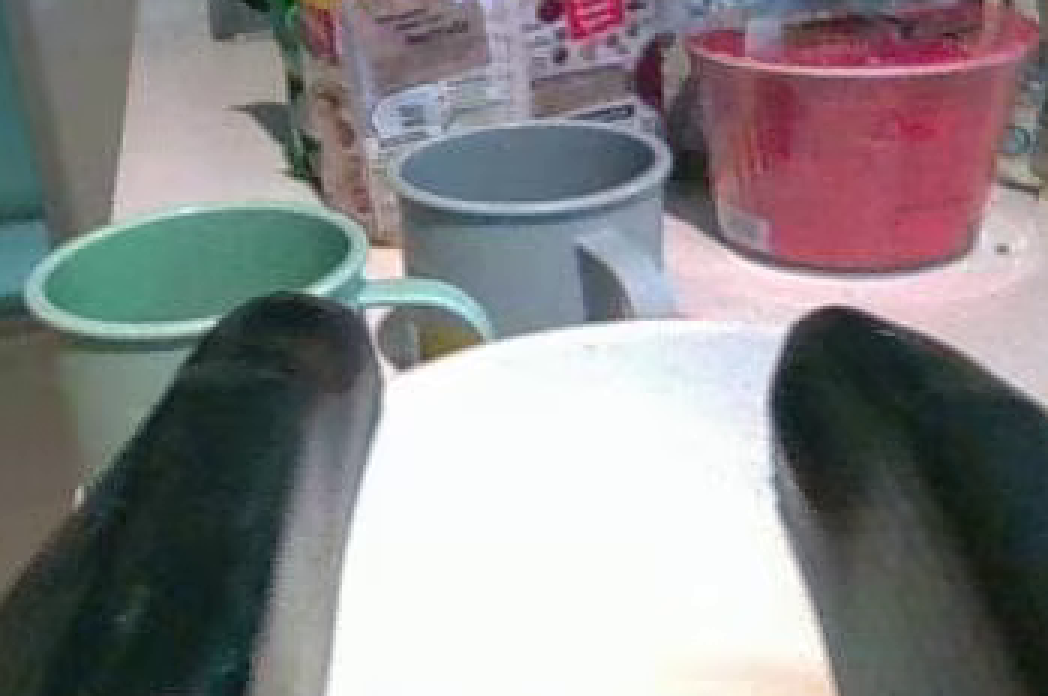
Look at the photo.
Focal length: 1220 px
toward the white bowl at pixel (578, 622), the camera-relative depth direction for the red container at pixel (854, 145): closer
To reach the red container at pixel (854, 145), the white bowl at pixel (578, 622) would have to move horizontally in the image, toward the right.
The white bowl at pixel (578, 622) is offset from the pale green cup at pixel (133, 292), in the camera's directions, by 4.5 inches right, 2.6 inches down and 3.2 inches back.
The pale green cup is the target; the vertical direction the red container at pixel (854, 145) needs to travel in the image is down.
